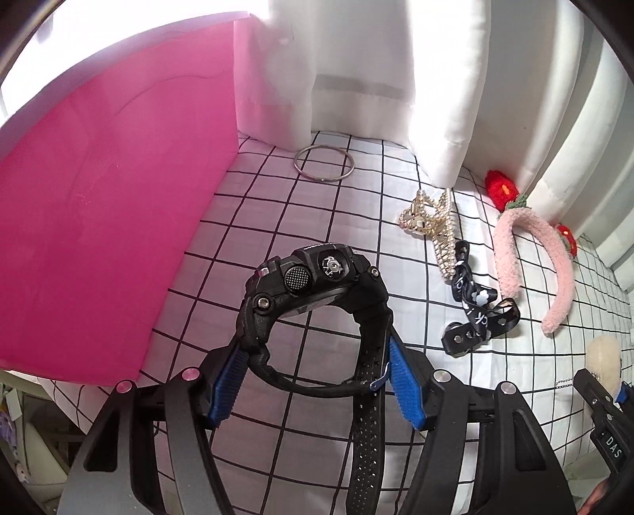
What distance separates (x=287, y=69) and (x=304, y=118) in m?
0.070

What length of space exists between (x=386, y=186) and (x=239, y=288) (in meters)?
0.190

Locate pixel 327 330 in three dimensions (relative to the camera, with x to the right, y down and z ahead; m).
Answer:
(0.008, 0.048, 0.179)

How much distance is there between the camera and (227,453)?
0.126 meters

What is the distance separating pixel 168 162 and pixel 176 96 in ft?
0.162

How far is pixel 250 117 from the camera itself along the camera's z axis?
26.1 centimetres

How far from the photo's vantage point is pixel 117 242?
0.362 feet

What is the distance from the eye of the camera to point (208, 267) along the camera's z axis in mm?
201

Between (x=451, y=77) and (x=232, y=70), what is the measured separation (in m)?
0.213

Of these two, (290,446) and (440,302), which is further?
(440,302)

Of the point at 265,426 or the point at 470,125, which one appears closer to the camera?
the point at 265,426

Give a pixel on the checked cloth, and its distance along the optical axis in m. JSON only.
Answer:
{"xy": [317, 206], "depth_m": 0.239}

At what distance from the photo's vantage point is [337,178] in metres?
0.260

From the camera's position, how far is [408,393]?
7.4 centimetres

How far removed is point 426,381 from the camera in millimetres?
71

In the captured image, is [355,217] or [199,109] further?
[355,217]

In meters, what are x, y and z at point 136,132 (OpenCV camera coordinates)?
(-0.103, -0.077, 0.095)

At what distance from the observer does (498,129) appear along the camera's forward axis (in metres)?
0.216
